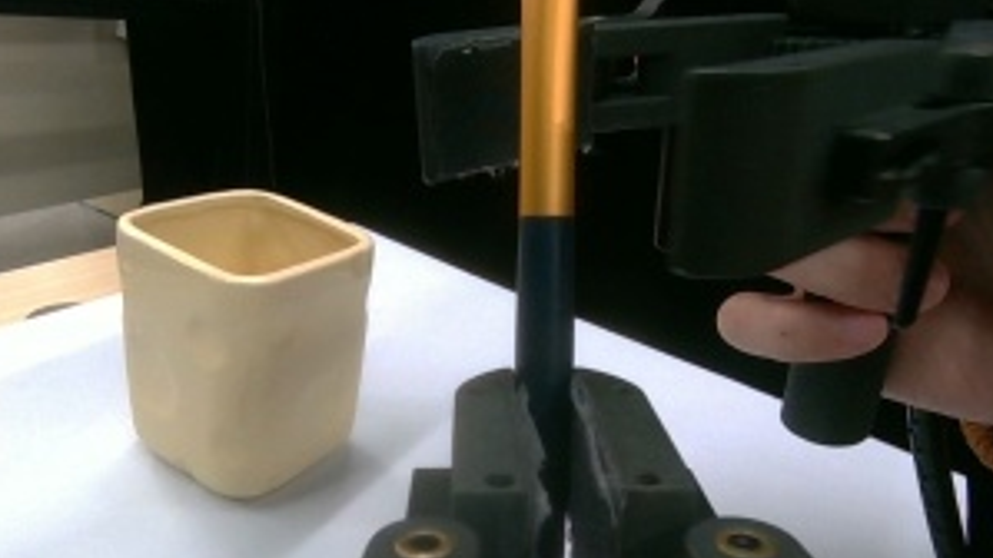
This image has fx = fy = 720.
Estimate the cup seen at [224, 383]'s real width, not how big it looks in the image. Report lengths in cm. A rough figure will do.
10 cm.
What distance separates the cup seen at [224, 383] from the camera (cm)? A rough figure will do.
28 cm.
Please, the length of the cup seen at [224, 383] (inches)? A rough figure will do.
6 in.
